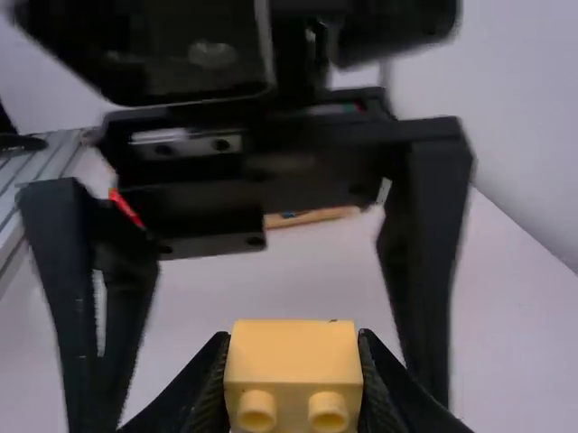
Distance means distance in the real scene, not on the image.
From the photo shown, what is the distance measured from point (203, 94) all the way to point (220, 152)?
0.095 feet

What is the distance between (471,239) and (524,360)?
0.169m

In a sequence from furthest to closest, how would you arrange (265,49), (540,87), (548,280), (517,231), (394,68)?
(394,68) → (517,231) → (540,87) → (548,280) → (265,49)

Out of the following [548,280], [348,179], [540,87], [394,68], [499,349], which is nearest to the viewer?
[348,179]

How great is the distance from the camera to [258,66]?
3.25 inches

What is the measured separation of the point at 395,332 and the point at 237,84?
327mm

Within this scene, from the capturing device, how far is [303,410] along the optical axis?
82mm

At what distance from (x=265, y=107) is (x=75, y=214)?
6.7 centimetres

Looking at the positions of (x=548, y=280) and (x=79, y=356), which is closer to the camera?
(x=79, y=356)

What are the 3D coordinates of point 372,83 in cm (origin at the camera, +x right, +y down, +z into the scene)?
(19.1, -31.9, 81.8)

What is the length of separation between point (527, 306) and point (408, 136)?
357 mm

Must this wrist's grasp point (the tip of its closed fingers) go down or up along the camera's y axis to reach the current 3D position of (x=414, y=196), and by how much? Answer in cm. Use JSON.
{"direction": "up", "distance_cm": 4.2}

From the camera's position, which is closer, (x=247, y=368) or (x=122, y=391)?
(x=247, y=368)

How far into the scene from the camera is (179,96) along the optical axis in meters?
0.093

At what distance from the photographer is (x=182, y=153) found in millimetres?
120

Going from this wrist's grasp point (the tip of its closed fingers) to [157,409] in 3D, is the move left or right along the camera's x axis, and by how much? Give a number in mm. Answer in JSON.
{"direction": "left", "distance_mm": 23}

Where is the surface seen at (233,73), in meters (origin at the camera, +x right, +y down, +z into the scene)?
(-0.014, -0.035, 0.085)

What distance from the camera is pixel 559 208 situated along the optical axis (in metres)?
0.431

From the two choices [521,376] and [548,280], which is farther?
[548,280]

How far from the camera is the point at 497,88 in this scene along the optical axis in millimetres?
495

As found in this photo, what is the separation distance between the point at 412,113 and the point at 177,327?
614mm

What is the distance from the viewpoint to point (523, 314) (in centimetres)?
36.2

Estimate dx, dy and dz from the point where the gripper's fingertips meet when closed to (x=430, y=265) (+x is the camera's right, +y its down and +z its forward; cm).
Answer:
(3.9, -2.2, 0.6)

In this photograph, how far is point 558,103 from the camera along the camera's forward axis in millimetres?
407

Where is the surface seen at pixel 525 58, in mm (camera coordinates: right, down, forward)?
(295, -204, 439)

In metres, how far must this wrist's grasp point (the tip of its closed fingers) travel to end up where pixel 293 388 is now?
0.015

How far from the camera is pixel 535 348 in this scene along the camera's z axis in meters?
0.331
